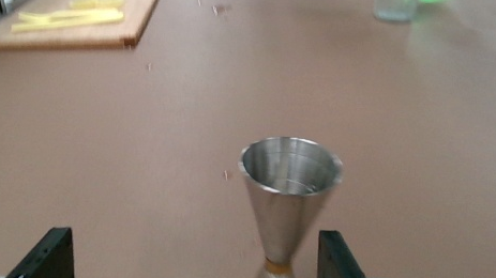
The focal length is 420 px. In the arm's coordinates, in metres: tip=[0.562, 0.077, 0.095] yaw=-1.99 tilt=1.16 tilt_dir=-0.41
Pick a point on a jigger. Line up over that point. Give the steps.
Jigger: at (291, 174)
Where the gripper would land: below the image
Offset right in the image ≈ 0.050 m
Offset up in the image ≈ 0.075 m
Image right, in the arm's axes = (cos(yaw), sin(yaw)) = (cos(-1.99), sin(-1.99)) = (-0.407, -0.913)
Image up, in the arm's axes = (-sin(yaw), cos(yaw)) = (0.913, -0.407)
Move = offset right * image right + offset up * image up = 0.050 * (-0.407, -0.913) + 0.075 * (0.913, -0.407) = (0.048, -0.076) m
Target = tip + move = (0.562, 0.077) + (0.048, -0.076) = (0.610, 0.001) m
Length of the move = sqrt(0.048^2 + (-0.076)^2) = 0.090 m
Lined up already (within 0.02 m)? 0.090 >= 0.02, so no
